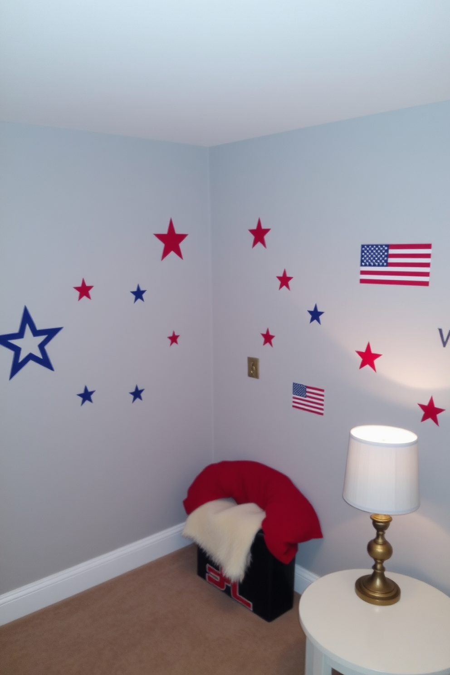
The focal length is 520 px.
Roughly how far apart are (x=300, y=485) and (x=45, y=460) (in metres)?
1.30

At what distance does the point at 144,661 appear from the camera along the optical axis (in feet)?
7.59

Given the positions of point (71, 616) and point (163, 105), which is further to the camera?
point (71, 616)

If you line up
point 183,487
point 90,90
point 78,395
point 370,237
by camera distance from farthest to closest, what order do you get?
point 183,487 → point 78,395 → point 370,237 → point 90,90

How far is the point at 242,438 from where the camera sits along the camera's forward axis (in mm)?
3035

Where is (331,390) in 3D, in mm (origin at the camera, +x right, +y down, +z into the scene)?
(512, 253, 2486)

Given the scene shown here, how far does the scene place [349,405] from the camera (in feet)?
7.93

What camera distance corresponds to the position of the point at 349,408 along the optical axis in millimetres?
2420

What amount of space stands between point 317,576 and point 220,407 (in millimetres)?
1068

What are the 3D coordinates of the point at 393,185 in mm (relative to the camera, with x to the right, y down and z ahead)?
(692, -625, 2139)

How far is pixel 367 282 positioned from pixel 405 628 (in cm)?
135

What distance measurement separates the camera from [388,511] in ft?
6.15

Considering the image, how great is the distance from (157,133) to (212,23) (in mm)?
1326

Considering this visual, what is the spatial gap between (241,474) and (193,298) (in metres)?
1.03

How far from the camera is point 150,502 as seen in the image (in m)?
3.03

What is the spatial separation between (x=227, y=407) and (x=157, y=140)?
155 cm

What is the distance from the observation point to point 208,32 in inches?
52.0

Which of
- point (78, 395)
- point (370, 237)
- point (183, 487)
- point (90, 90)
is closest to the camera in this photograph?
point (90, 90)

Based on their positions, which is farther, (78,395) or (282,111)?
(78,395)

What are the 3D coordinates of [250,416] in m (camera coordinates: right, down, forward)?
(0.15, 0.45, 2.95)

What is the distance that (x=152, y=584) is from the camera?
283cm

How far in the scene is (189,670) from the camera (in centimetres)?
226
